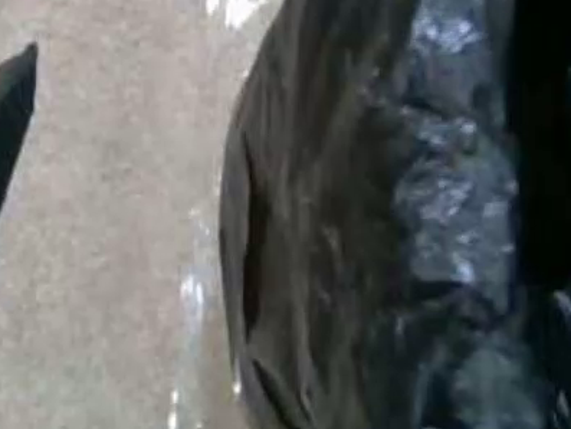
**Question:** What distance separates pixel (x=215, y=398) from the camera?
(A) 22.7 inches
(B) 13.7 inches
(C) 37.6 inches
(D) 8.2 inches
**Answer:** B

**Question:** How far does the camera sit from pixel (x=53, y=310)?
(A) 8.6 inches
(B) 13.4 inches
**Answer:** B

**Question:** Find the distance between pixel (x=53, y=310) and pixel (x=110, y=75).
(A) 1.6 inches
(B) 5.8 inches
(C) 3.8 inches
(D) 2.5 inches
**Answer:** C

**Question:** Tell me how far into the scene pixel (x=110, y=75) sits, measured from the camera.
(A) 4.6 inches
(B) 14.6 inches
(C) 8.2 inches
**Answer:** B

